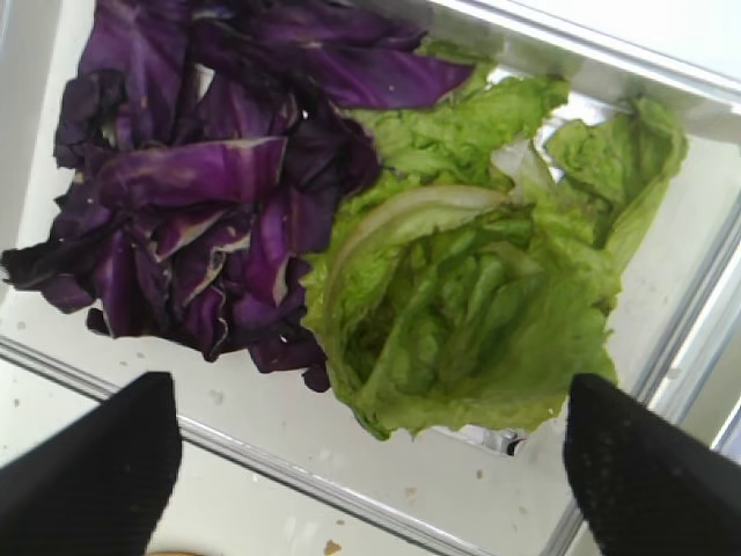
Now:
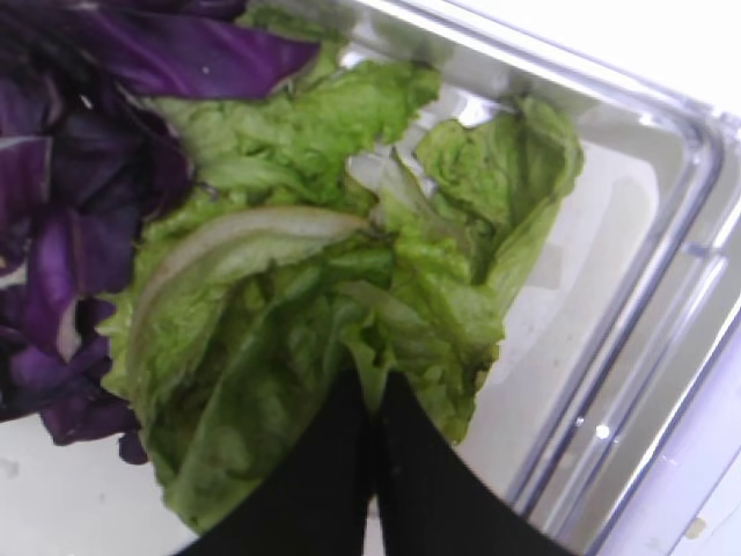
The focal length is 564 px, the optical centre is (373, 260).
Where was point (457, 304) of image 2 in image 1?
[581, 262]
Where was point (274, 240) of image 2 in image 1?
[440, 210]
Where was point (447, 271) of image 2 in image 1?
[573, 235]
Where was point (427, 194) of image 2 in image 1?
[555, 178]
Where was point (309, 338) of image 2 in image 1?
[458, 291]
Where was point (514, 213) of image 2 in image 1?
[628, 194]
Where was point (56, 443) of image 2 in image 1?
[260, 371]
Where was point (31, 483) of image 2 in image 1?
[230, 410]
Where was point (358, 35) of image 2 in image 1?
[505, 57]
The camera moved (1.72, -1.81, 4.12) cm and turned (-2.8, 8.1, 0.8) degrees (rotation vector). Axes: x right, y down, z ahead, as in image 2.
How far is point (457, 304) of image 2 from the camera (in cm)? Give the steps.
Same point in image 1: (581, 262)
Lens distortion: small
Corrected for the turn = (581, 262) rotated by (2.8, -8.1, -0.8) degrees = (494, 233)
Parallax in y = 233 - 304 = -71 px
Pixels from centre = 233 - 260 = -27 px
Depth = (focal length × move down - pixels from centre × move ahead) / parallax = (564 × (-1.81) - (-27) × 4.12) / (-71) = (-1020.84 - (-111.24)) / (-71) = -909.6 / (-71) = 12.8 cm
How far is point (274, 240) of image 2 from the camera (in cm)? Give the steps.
Same point in image 1: (440, 210)
Lens distortion: small
Corrected for the turn = (440, 210) rotated by (2.8, -8.1, -0.8) degrees = (359, 182)
Parallax in x = 359 - 274 = 85 px
Pixels from centre = 359 - 373 = -14 px
Depth = (focal length × move right - pixels from centre × move ahead) / parallax = (564 × 1.72 - (-14) × 4.12) / 85 = (970.08 - (-57.68)) / 85 = 1027.76 / 85 = 12.1 cm
